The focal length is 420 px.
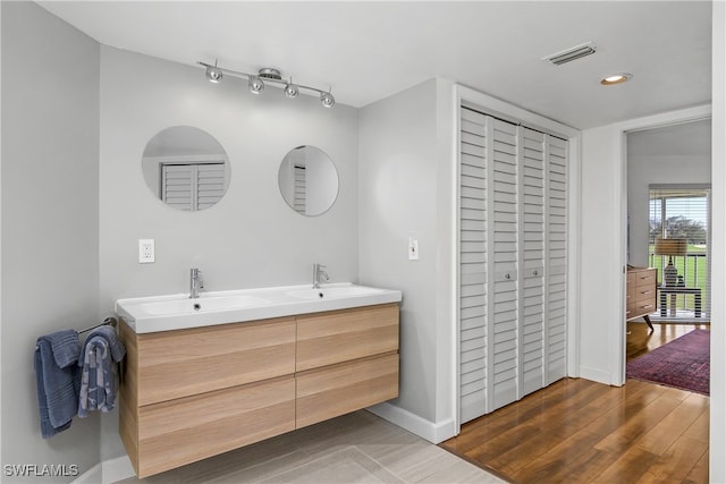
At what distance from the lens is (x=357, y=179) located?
125 inches

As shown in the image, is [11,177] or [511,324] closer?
[11,177]

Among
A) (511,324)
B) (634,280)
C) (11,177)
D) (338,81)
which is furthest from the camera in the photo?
(634,280)

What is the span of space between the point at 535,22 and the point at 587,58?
21.8 inches

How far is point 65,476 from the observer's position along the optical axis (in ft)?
6.36

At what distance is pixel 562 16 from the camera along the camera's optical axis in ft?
6.13

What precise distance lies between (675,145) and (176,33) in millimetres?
5786

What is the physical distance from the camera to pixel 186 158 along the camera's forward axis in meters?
2.40

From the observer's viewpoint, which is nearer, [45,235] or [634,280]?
[45,235]

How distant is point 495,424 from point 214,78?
2718mm

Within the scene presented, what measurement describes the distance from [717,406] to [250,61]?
101 inches

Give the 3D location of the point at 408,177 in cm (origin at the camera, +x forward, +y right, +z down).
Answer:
(276, 30, -42)

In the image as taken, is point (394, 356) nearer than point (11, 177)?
No

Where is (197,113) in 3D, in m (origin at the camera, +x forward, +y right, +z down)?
(2.44, -0.96, -0.74)

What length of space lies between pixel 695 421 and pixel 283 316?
2854mm

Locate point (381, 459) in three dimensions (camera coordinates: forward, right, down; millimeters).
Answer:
(2371, 105, 1226)

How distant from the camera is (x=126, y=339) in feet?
6.59

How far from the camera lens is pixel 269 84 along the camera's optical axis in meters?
2.68

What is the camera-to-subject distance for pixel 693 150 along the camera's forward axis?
218 inches

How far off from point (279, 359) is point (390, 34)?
1.71 meters

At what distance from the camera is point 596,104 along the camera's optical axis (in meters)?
3.06

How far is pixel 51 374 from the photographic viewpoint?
68.7 inches

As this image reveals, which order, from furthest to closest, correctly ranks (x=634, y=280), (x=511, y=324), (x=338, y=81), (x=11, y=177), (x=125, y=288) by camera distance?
(x=634, y=280) → (x=511, y=324) → (x=338, y=81) → (x=125, y=288) → (x=11, y=177)
